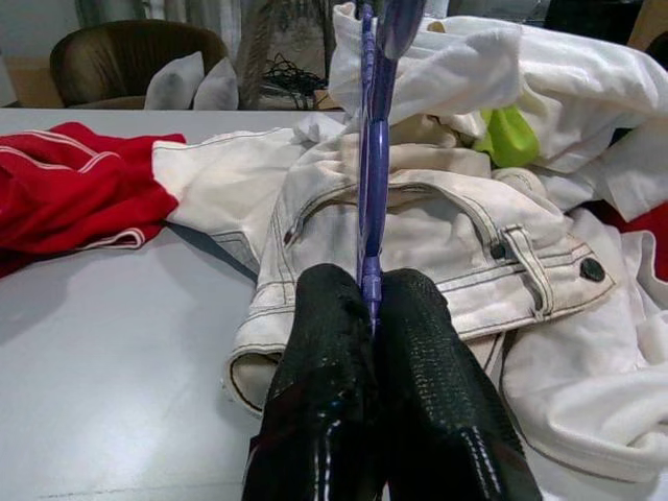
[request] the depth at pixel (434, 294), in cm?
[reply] 8.2 centimetres
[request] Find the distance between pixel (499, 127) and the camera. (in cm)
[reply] 32.5 centimetres
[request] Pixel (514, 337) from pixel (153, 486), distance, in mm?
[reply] 207 millimetres
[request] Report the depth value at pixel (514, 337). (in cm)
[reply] 25.3 centimetres
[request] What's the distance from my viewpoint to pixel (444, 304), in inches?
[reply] 3.2 inches
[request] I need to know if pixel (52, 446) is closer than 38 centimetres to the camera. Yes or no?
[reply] yes
